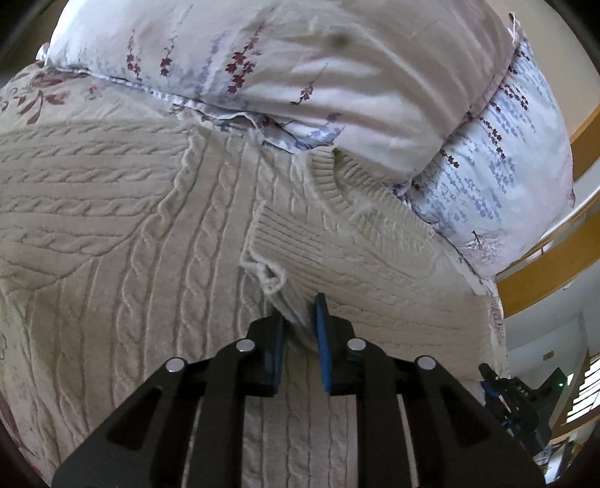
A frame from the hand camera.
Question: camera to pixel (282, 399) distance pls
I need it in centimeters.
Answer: Approximately 9.8 cm

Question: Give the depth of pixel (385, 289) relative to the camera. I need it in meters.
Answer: Approximately 0.181 m

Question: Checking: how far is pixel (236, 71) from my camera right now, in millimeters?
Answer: Approximately 134 mm

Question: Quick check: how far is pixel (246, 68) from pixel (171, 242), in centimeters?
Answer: Approximately 13.6 cm

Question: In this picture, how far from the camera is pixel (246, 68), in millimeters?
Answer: Approximately 133 mm

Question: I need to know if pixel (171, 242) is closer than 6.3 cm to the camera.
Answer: No

